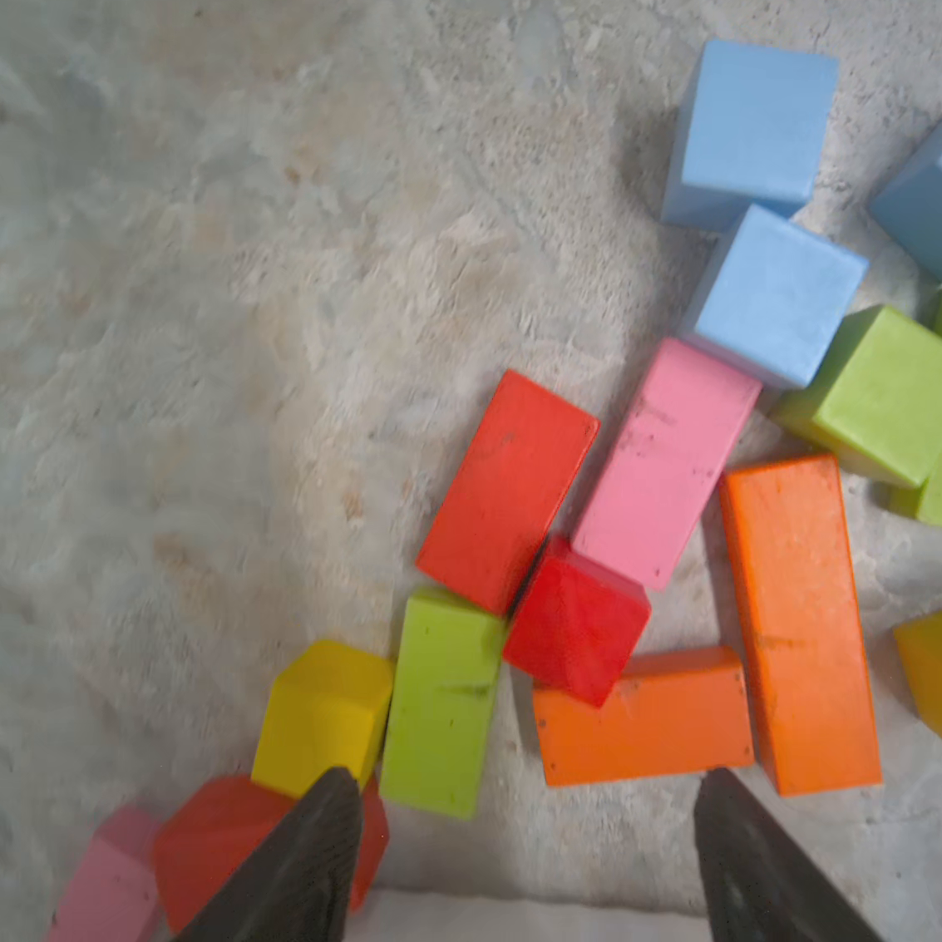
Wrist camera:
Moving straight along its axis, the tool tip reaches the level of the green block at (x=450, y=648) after 5.8 cm.
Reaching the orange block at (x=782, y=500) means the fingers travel 6.7 cm to the right, 1.5 cm up and 6.7 cm forward.
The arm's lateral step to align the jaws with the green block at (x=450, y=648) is 2.3 cm to the left.
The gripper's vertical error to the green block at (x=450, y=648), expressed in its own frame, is 2.6 cm down.
